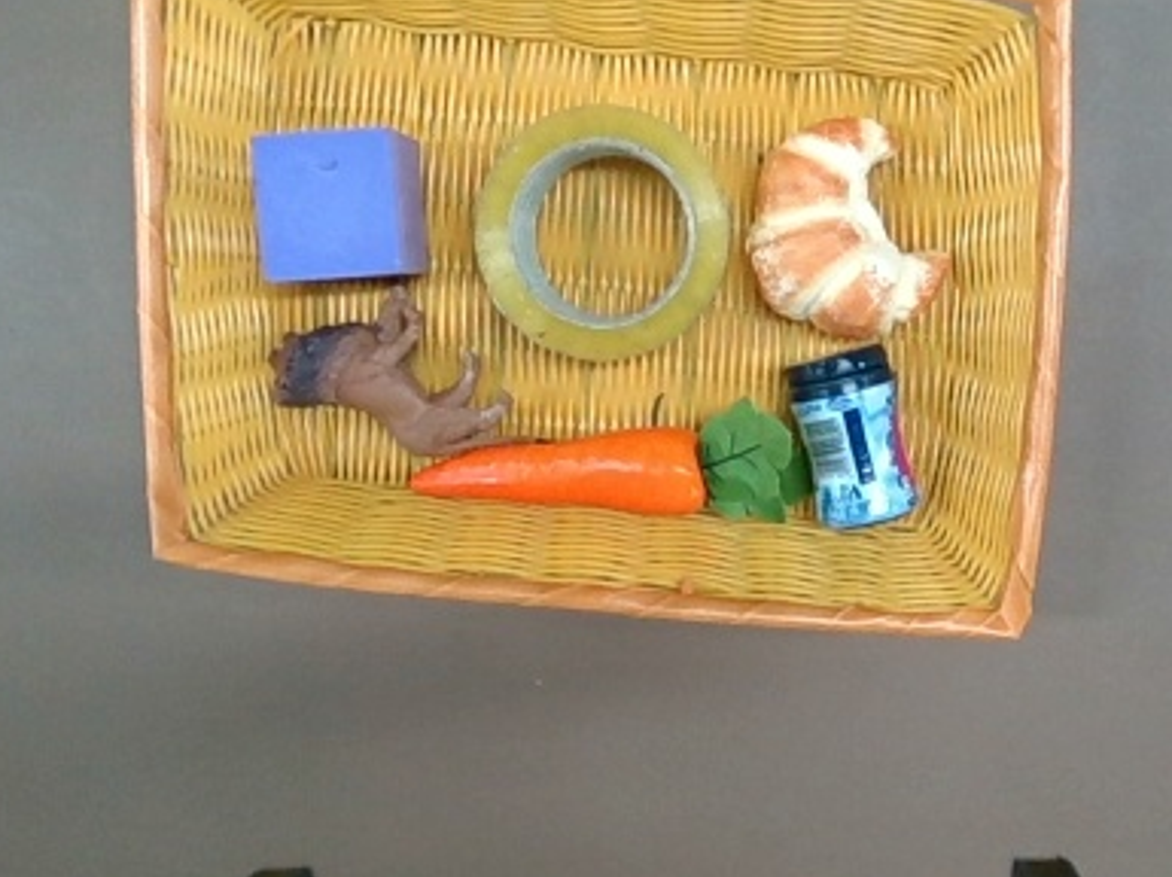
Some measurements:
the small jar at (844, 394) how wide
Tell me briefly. It's about 4.2 cm across.
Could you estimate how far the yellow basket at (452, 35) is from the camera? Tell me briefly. It's roughly 54.3 cm from the lens.
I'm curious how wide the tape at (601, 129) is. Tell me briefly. That'd be about 10.9 cm.
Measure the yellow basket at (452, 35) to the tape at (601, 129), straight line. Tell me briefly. It comes to 9.4 cm.
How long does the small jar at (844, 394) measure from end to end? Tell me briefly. I'd put the small jar at (844, 394) at 7.8 cm.
